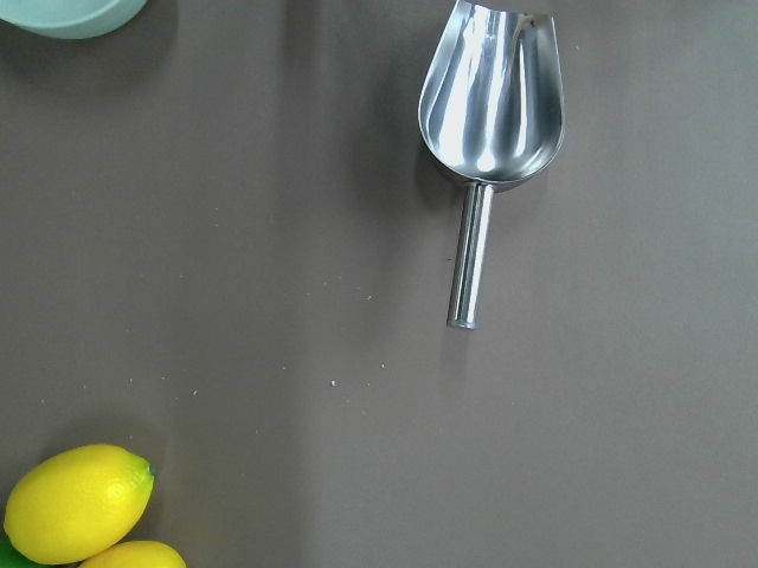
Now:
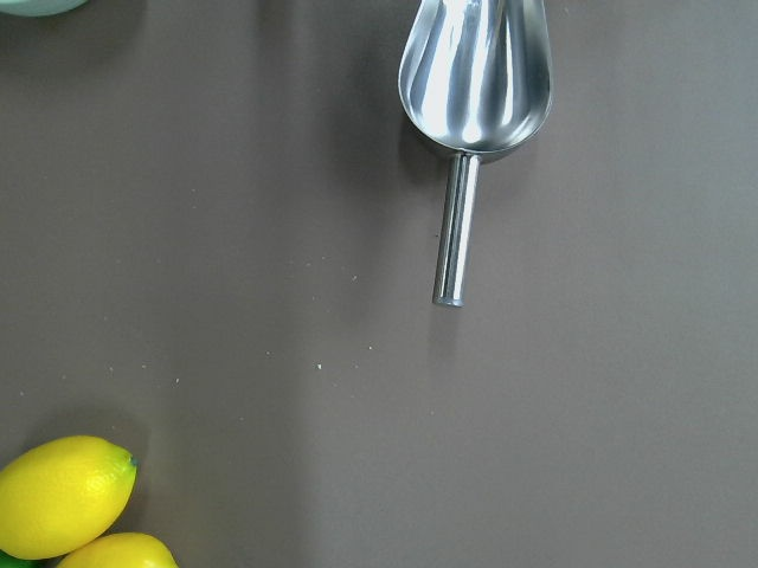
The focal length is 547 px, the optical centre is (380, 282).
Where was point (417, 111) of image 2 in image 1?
[435, 141]
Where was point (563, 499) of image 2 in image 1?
[566, 518]
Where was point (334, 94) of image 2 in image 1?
[355, 120]
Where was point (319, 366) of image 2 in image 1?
[333, 383]
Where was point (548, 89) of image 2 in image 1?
[560, 124]
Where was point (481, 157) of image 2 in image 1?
[495, 187]
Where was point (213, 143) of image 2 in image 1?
[237, 165]
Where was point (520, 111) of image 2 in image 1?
[533, 143]
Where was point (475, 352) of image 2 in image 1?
[484, 372]
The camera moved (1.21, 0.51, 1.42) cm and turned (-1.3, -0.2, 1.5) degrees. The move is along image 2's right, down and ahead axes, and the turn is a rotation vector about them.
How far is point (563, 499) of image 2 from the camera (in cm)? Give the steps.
Same point in image 1: (566, 518)
Lens distortion: small
Corrected for the turn = (566, 518) rotated by (1.3, 0.2, -1.5) degrees = (572, 499)
Parallax in x = 572 - 563 = 9 px, too small to triangulate
Depth ≈ 38.2 cm
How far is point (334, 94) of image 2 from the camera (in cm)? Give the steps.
Same point in image 1: (355, 120)
Lens distortion: small
Corrected for the turn = (355, 120) rotated by (1.3, 0.2, -1.5) degrees = (352, 107)
Parallax in x = 352 - 334 = 18 px
Pixels from centre = 352 - 380 = -28 px
Depth = (focal length * move right - pixels from centre * move ahead) / parallax = (547 * 1.21 - (-28) * 1.42) / 18 = (661.87 - (-39.76)) / 18 = 701.63 / 18 = 39.0 cm
